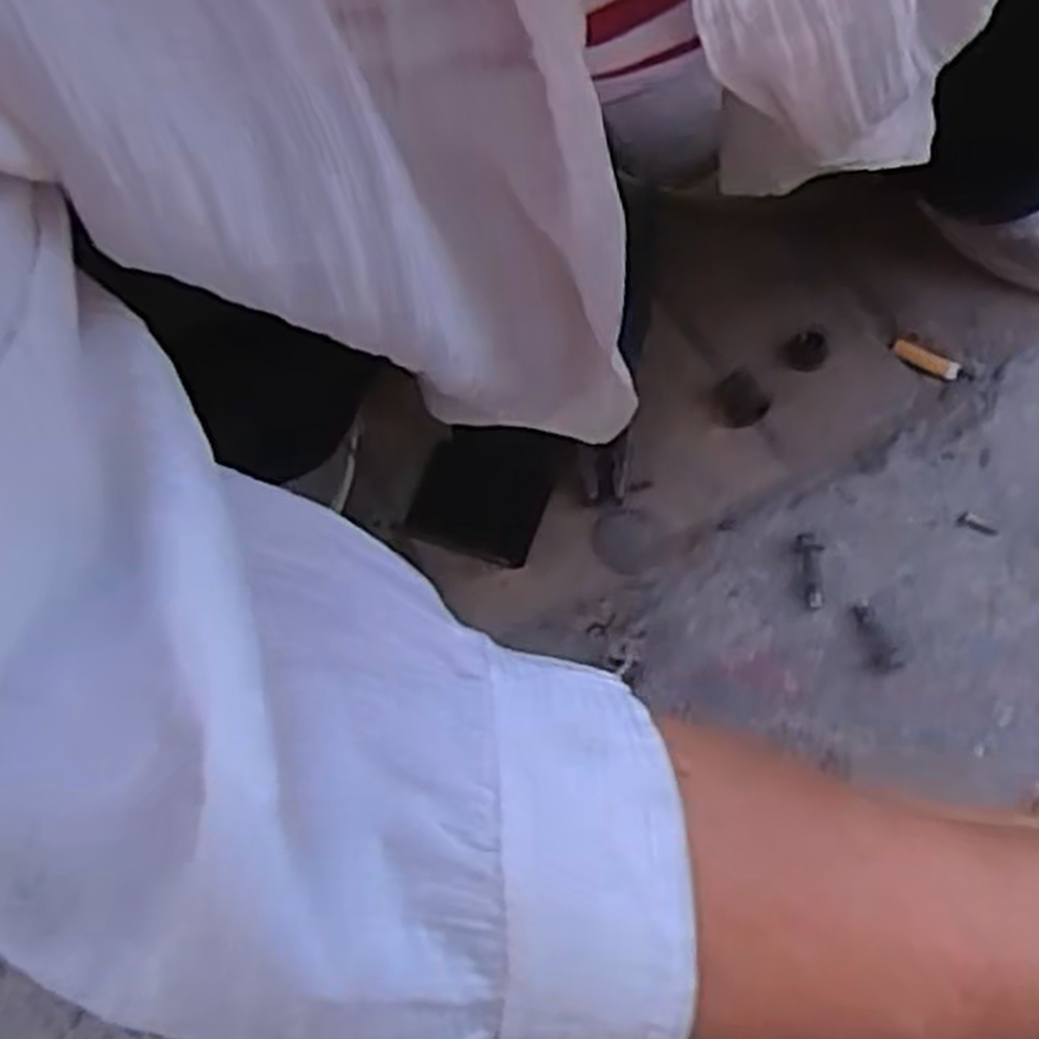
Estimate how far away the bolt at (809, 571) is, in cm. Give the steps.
Endpoints: (809, 532), (809, 609)
Real size ≈ 3.9 cm
Size in pixels = 609 - 532 = 77 px
Focal length ≈ 1060 px
Distance = focal length * real size / size in pixels = 1060 * 3.9 / 77 = 53.7 cm
